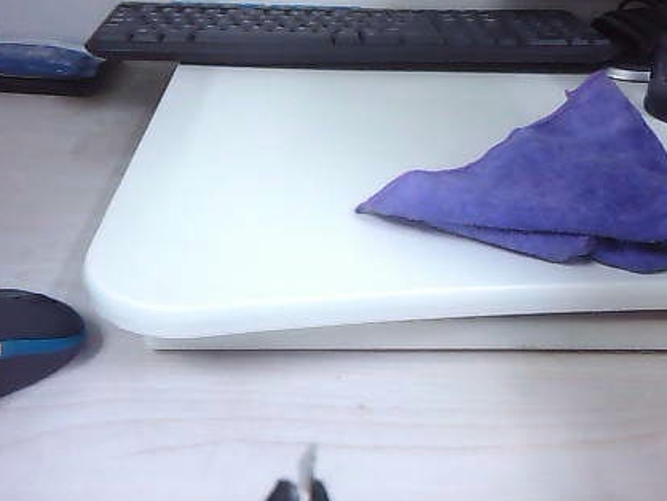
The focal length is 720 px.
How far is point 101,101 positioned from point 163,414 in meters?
0.41

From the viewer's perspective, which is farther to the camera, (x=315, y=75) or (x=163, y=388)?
(x=315, y=75)

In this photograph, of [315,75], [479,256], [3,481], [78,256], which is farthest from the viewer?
[315,75]

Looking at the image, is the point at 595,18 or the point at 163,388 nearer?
the point at 163,388

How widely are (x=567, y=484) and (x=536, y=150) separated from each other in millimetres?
174

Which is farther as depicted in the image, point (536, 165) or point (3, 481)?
point (536, 165)

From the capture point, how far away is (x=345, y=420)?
13.34 inches

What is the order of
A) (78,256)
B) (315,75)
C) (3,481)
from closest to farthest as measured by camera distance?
(3,481)
(78,256)
(315,75)

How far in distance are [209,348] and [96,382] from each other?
54 millimetres

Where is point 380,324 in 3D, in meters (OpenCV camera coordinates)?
(0.023, 0.036, 0.356)

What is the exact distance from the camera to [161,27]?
0.62 m

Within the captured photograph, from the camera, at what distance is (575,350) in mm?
384

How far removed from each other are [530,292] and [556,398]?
0.06 meters

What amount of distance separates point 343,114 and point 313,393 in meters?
0.23

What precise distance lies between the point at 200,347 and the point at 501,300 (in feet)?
0.49

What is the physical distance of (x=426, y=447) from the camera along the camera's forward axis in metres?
0.33

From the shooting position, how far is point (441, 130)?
497 millimetres

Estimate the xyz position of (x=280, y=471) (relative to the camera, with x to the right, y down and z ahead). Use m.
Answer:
(-0.022, 0.093, 0.314)

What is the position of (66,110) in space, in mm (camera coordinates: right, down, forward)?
(-232, -122, 641)

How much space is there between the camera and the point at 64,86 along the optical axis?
2.213ft

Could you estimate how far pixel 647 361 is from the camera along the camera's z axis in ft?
1.24

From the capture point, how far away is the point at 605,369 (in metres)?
0.37

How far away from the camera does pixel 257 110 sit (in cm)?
51.3
